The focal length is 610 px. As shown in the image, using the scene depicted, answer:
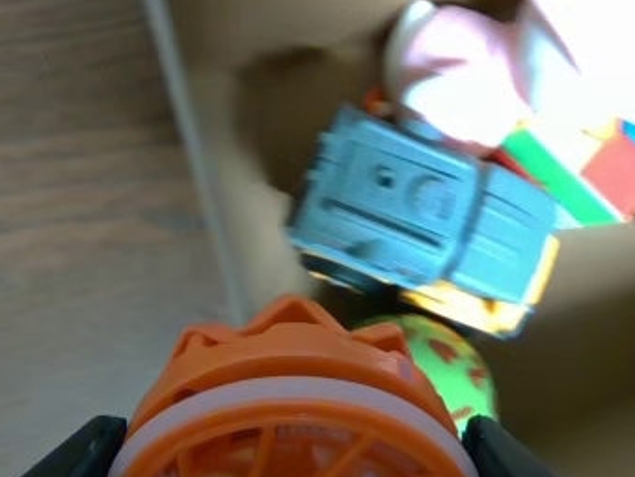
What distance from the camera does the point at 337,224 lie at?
0.186m

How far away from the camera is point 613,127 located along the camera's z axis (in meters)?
0.195

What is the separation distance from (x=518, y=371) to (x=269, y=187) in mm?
132

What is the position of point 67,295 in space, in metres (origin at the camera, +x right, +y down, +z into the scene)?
(-0.099, 0.022, 0.234)

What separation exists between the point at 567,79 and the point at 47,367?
21.0 centimetres

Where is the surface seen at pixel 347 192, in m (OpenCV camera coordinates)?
(0.009, -0.014, 0.184)

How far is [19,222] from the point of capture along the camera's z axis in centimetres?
23.3

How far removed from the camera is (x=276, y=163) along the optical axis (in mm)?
250

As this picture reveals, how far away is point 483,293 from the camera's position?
0.636ft

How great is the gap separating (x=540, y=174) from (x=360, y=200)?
8.3 centimetres

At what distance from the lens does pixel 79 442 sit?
0.080m

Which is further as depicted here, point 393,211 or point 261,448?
point 393,211

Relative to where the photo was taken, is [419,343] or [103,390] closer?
[419,343]

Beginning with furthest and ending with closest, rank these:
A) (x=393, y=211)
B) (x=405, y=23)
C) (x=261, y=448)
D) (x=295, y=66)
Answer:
(x=295, y=66), (x=405, y=23), (x=393, y=211), (x=261, y=448)

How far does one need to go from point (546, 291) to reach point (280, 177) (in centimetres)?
12.5

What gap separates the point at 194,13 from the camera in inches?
7.02

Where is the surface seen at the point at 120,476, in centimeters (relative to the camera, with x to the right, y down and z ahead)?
(-2.5, 3.0, 7.4)

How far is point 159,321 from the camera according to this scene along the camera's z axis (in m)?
0.240

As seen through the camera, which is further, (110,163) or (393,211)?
(110,163)

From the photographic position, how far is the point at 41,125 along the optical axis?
9.28 inches

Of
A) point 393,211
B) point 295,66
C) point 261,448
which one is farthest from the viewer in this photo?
point 295,66

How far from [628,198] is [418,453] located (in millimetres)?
177

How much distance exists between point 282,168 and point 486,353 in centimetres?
11.6
